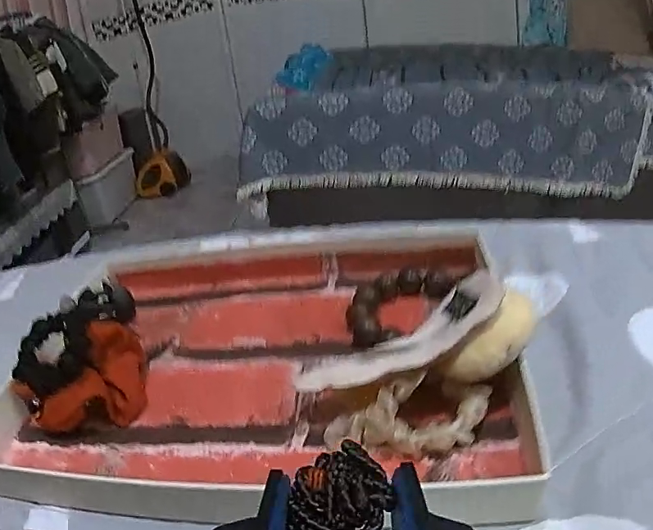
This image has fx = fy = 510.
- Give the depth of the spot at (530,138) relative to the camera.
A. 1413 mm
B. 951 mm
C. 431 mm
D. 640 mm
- A. 1413 mm
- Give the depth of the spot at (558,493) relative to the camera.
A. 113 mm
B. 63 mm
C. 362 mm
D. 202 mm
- D. 202 mm
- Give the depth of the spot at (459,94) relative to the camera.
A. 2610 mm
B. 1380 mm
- B. 1380 mm
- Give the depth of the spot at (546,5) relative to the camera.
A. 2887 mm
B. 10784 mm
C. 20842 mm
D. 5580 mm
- A. 2887 mm
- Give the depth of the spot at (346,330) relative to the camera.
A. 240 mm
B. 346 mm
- B. 346 mm
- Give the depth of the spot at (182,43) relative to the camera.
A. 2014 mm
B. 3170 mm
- B. 3170 mm
